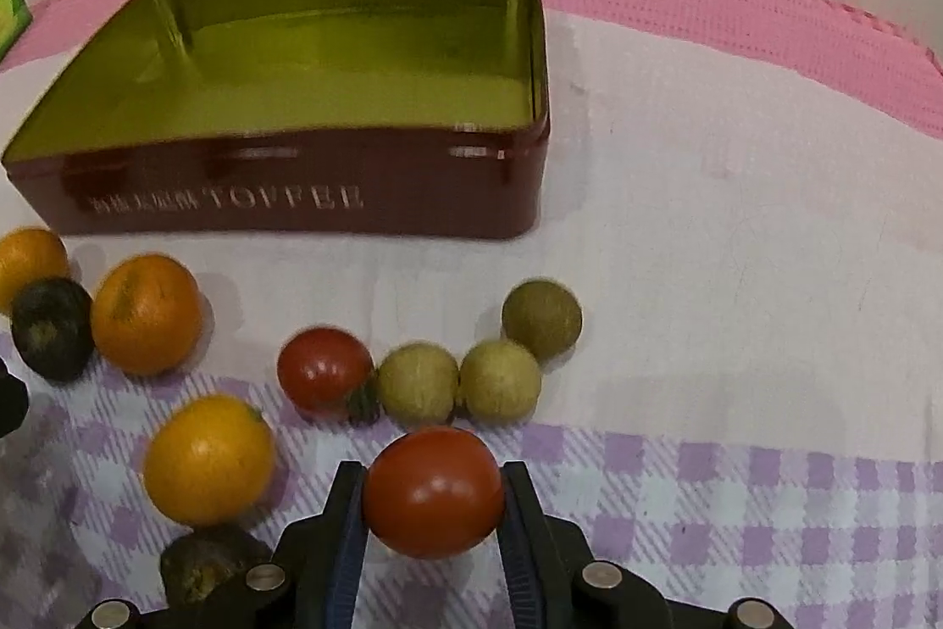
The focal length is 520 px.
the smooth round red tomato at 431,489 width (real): 0.029 m
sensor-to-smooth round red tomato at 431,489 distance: 0.100 m
